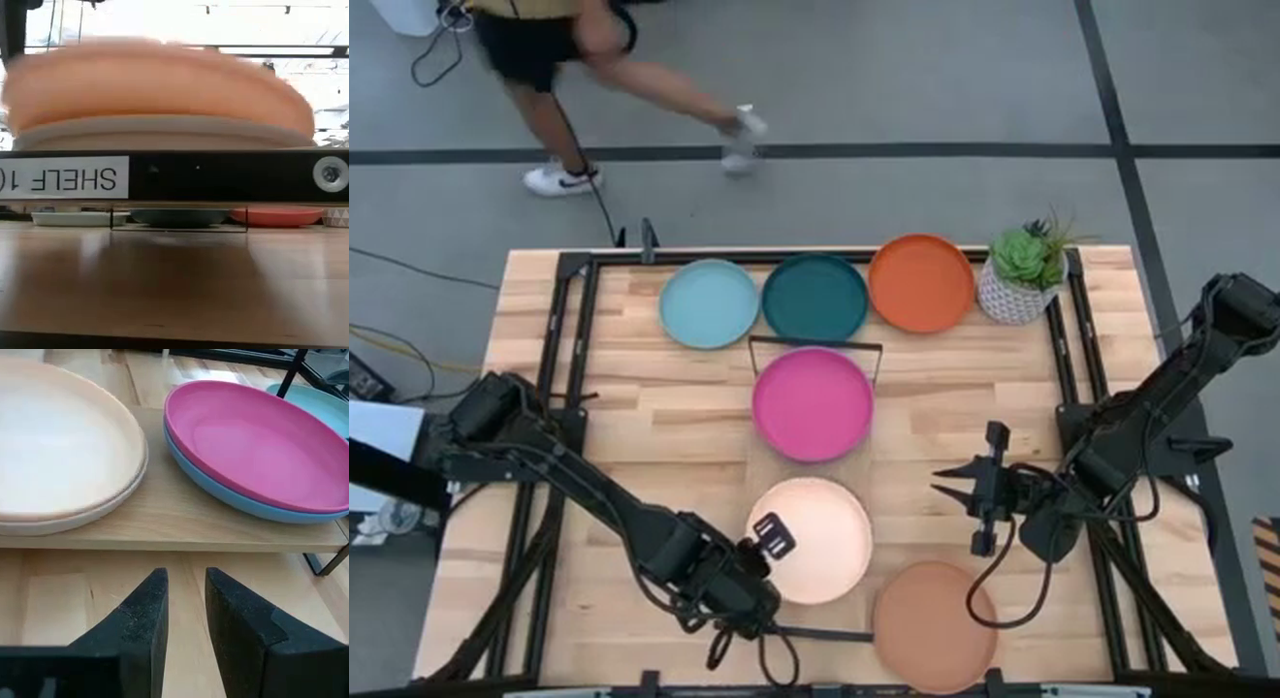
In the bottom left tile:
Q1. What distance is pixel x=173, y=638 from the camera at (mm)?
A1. 225 millimetres.

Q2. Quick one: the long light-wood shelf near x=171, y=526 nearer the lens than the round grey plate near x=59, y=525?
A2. No.

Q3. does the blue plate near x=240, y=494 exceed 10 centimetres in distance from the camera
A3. Yes.

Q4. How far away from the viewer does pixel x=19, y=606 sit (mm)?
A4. 214 millimetres.

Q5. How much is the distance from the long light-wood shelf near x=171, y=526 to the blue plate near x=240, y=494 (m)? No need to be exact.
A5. 0.05 metres.

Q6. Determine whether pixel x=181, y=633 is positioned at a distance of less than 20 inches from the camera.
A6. Yes.

